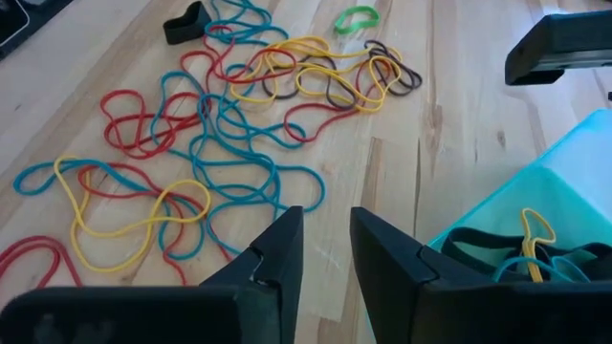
**Question:** i need the depth for the spot at <31, 124>
**Answer:** 9.1 inches.

**Question:** i need the depth for the spot at <347, 74>
**Answer:** 12.2 inches.

**Question:** i need the depth for the spot at <491, 73>
**Answer:** 13.8 inches.

